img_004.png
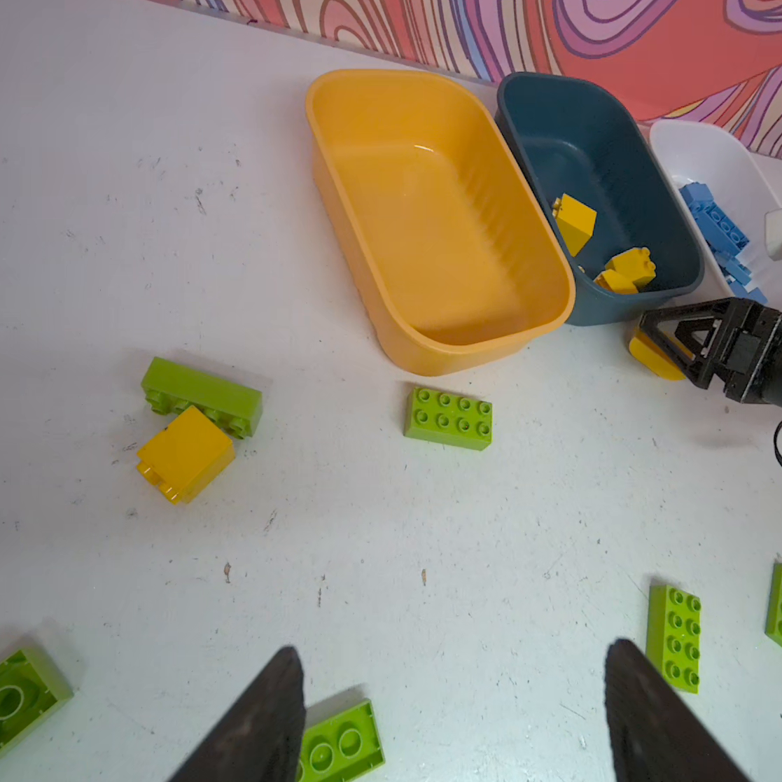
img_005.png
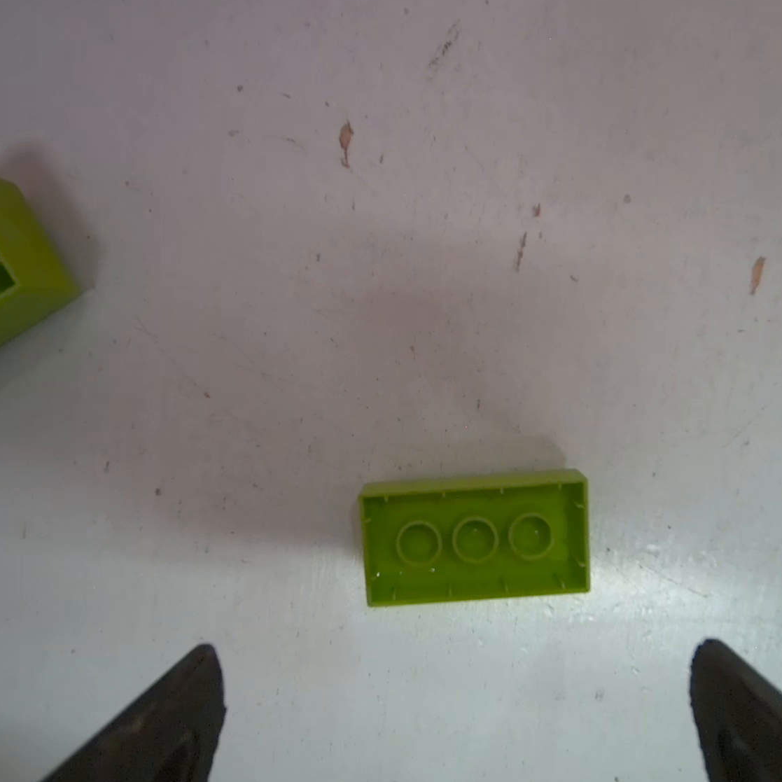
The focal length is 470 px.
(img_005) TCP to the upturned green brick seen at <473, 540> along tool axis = 4 centimetres.
